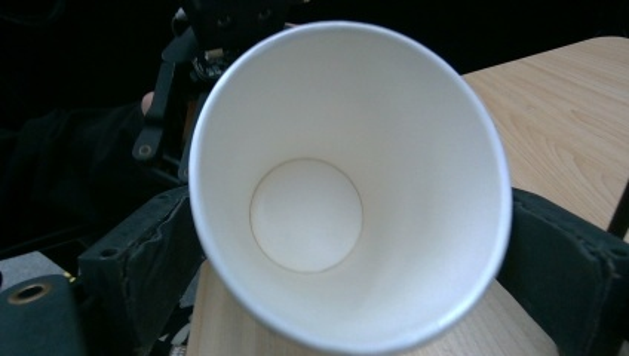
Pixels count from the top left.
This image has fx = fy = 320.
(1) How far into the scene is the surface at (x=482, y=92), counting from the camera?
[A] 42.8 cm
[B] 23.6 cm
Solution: [A]
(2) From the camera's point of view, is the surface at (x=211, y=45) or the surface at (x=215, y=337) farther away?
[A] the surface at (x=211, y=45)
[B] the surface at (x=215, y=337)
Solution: [B]
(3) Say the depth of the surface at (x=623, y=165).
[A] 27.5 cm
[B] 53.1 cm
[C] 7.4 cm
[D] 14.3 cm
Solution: [A]
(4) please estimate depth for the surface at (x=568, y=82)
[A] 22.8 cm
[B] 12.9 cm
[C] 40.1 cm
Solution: [C]
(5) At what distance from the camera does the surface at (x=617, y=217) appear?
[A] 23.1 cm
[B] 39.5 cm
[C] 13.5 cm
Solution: [C]
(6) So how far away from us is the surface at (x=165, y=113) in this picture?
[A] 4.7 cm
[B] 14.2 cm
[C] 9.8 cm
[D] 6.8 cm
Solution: [B]
